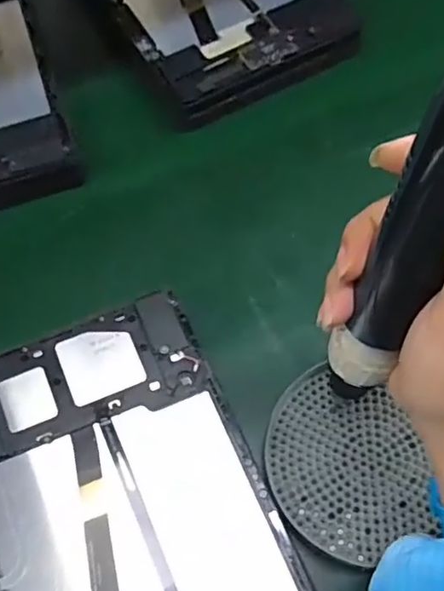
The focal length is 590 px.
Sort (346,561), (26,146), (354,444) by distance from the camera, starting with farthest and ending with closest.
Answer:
(26,146), (354,444), (346,561)

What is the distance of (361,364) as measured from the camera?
0.264 metres

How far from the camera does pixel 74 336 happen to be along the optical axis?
1.083 feet

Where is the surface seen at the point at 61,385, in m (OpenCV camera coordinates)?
(-0.089, 0.050, 0.316)

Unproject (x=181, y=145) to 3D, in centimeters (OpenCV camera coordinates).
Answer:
(-2.9, -10.3, 43.9)

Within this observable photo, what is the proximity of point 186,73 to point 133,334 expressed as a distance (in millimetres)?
205

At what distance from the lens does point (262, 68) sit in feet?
1.434

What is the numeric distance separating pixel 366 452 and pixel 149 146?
260 millimetres

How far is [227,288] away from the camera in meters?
0.372

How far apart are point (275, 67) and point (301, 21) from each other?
44 mm

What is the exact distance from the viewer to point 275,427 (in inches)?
12.65

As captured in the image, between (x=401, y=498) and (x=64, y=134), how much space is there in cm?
31.4

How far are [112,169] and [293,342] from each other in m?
0.183

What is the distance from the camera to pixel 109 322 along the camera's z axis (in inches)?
13.13

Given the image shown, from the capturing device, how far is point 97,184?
41.9 centimetres

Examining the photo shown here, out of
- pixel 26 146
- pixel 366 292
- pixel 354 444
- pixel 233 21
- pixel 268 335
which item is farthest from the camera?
pixel 233 21

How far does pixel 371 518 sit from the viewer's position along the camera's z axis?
0.979 feet

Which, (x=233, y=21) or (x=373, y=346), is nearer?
(x=373, y=346)

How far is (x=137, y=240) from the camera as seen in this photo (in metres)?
0.392

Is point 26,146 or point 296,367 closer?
point 296,367

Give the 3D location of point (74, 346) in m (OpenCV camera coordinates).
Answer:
(-0.084, 0.030, 0.327)

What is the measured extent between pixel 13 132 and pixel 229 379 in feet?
0.745
